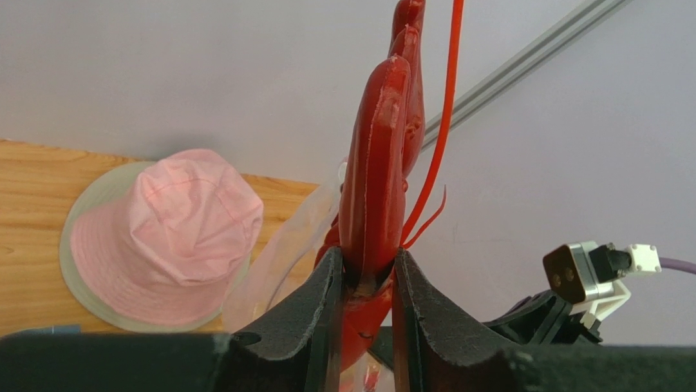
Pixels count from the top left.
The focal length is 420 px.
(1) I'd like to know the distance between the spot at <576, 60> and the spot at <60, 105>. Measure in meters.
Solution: My estimate is 0.717m.
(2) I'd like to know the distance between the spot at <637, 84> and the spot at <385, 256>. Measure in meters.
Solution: My estimate is 0.626m.
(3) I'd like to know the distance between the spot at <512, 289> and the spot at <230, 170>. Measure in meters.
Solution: My estimate is 0.479m.
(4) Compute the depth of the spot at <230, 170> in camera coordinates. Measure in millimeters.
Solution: 560mm from the camera.
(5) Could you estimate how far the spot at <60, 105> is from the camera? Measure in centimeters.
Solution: The depth is 51.5cm.
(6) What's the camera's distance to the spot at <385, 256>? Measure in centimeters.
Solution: It's roughly 12.9cm from the lens.
